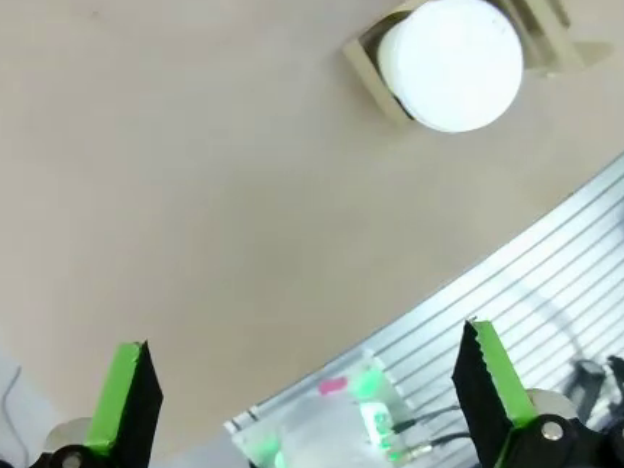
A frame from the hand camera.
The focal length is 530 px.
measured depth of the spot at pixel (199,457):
161.0 cm
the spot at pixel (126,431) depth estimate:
10.7 cm
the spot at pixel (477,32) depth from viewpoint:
34.0 cm
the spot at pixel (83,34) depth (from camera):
45.4 cm
